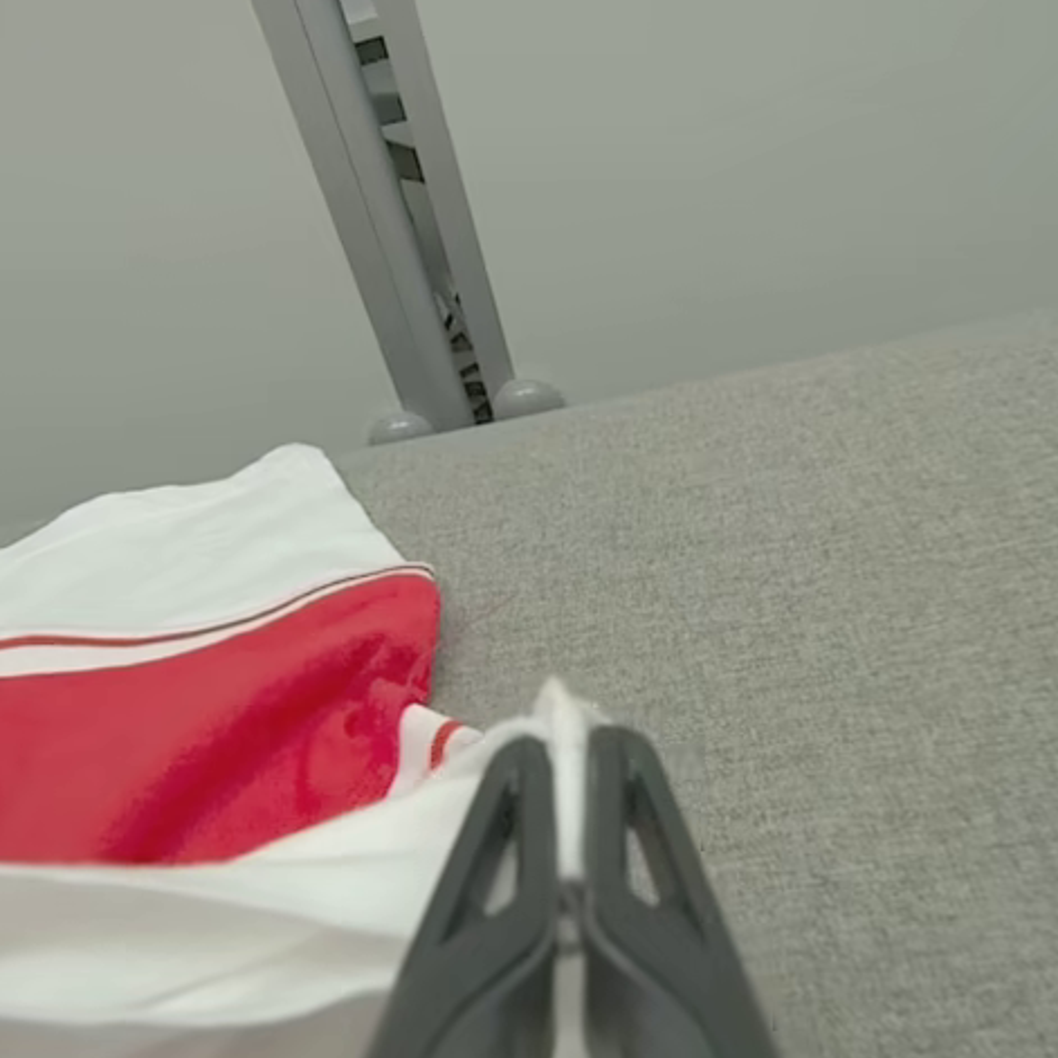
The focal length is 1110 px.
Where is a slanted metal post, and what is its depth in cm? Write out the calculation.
Location: (358, 113)
Edge pixels: (292, 113), (431, 67)
Apparent size = sqrt((431 - 292)**2 + (113 - 67)**2) = 146 px
Physical size ~ 6.8 cm
Depth = focal length * physical size / apparent size = 1110 * 6.8 / 146 = 51.7 cm
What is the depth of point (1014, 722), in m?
0.183
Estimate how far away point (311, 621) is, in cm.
23.0
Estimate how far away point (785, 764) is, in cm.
18.5
